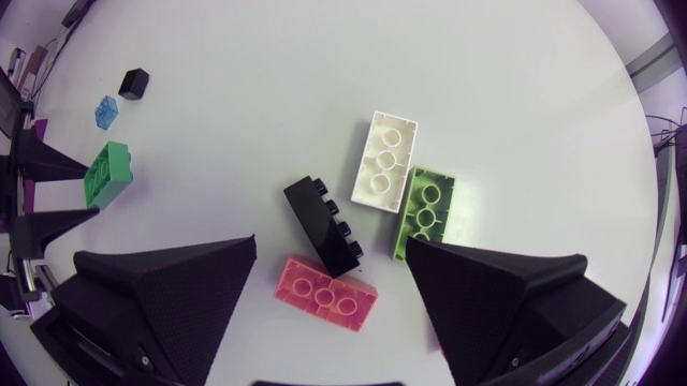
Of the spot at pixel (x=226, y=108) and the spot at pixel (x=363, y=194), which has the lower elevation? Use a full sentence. Of the spot at pixel (x=226, y=108) and the spot at pixel (x=363, y=194), the spot at pixel (x=226, y=108) is lower.
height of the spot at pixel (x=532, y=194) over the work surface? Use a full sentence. Relative to the work surface, the height of the spot at pixel (x=532, y=194) is 0.0 in.
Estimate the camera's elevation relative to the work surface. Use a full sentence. The camera is 6.9 in above the work surface.
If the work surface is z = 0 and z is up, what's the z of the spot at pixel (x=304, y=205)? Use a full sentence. Measured up from the work surface, the spot at pixel (x=304, y=205) is at 1.2 in.
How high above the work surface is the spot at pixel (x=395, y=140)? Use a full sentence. The spot at pixel (x=395, y=140) is 0.8 in above the work surface.
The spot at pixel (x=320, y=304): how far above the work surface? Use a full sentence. Measured up from the work surface, the spot at pixel (x=320, y=304) is at 0.9 in.
